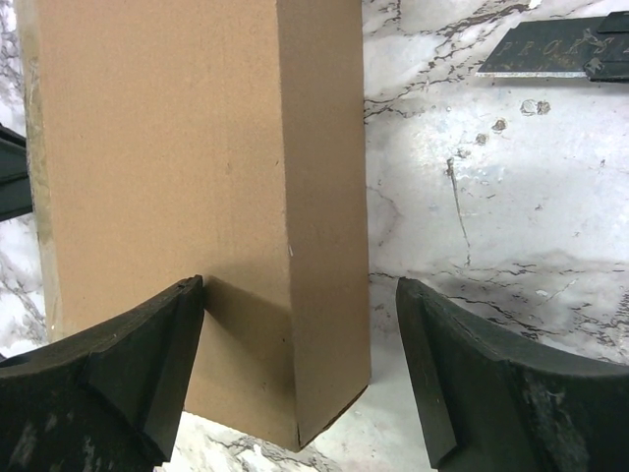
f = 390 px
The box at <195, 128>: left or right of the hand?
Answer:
Left
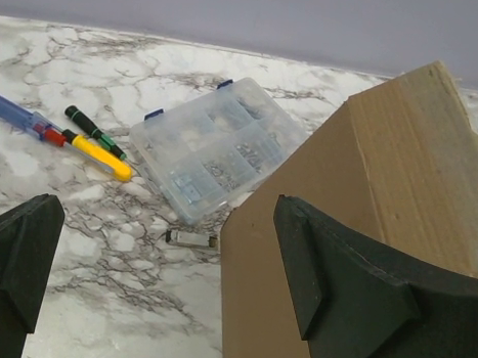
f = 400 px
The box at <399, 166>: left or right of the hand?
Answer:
Right
